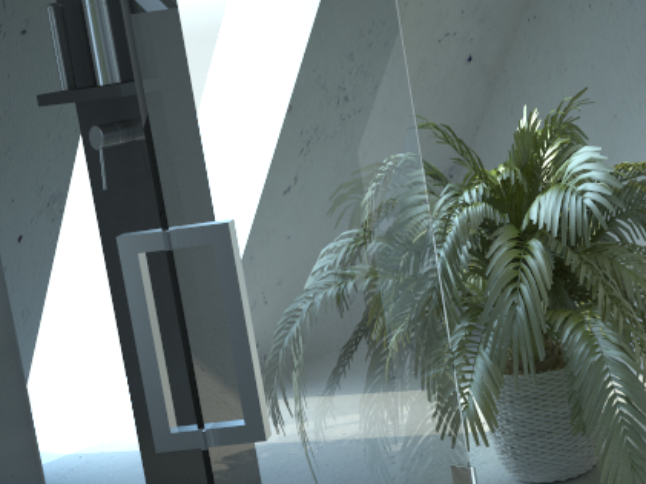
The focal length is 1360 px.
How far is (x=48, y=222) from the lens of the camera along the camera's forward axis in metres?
2.65

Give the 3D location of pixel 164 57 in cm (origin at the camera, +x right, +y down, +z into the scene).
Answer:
(-11, -13, 93)

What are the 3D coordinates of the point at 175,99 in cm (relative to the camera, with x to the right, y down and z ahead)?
(-10, -10, 94)

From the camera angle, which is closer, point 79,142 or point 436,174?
point 79,142

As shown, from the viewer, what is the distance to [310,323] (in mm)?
1209

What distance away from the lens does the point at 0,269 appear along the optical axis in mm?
2822

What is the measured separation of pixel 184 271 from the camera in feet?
3.02

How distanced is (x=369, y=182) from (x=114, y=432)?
1.28 metres

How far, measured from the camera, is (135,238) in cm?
92

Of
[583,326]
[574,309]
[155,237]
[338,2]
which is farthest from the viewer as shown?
[574,309]

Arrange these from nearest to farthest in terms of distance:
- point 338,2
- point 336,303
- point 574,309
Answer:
point 336,303
point 338,2
point 574,309

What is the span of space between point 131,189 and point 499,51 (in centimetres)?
223

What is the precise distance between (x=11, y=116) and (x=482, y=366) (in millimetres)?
1038

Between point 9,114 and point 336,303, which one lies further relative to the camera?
point 9,114

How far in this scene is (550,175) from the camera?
306cm

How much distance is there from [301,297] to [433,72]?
3.00 meters

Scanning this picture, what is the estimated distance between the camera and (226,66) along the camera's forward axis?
106cm

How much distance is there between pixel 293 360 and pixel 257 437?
219 millimetres

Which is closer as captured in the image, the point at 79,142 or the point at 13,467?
the point at 79,142

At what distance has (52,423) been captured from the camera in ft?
9.22

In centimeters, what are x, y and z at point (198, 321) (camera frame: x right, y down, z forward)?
(-8, 5, 93)

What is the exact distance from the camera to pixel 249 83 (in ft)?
3.66

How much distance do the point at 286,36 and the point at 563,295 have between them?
1.83 m
